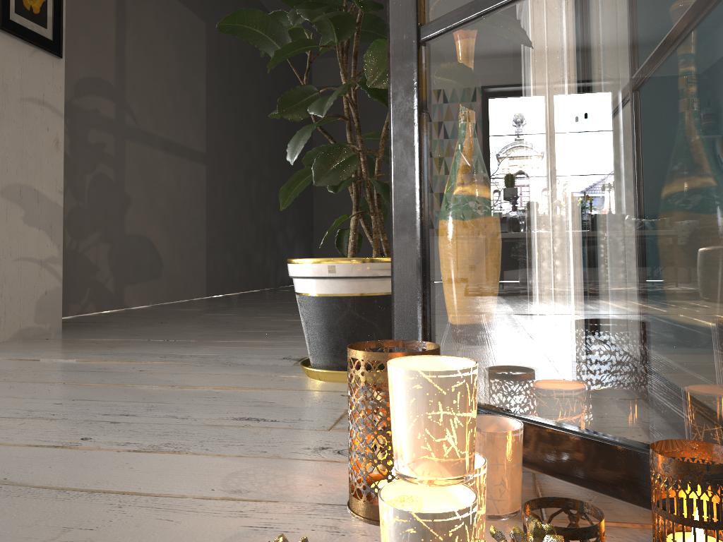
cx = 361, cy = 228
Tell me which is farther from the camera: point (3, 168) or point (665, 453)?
point (3, 168)

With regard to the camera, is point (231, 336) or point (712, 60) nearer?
point (712, 60)

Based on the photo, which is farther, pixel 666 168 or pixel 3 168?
pixel 3 168

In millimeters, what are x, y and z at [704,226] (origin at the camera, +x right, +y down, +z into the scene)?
(357, -2, 648)

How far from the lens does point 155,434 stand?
1050mm

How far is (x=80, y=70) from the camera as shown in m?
3.55

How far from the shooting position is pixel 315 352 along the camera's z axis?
1.53 m

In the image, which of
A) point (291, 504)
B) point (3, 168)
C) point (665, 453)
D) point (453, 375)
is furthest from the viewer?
point (3, 168)

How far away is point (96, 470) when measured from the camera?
877mm

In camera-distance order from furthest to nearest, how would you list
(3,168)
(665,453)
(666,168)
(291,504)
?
(3,168), (291,504), (666,168), (665,453)

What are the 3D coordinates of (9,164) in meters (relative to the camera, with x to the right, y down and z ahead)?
(-1.36, -0.24, 2.41)

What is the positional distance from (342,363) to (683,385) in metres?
0.93

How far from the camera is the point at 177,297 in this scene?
15.1 feet

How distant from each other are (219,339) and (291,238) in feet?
16.5

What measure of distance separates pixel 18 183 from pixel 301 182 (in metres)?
1.38

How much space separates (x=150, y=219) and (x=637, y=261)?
13.0ft

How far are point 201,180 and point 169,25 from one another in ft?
3.93

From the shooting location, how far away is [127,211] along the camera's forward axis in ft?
13.1

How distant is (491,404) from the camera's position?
2.92 feet

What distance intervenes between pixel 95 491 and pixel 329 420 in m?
0.43

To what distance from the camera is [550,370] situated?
2.64 ft

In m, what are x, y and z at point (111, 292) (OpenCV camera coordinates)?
(-1.52, 0.39, 3.79)

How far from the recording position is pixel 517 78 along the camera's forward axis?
2.82 ft
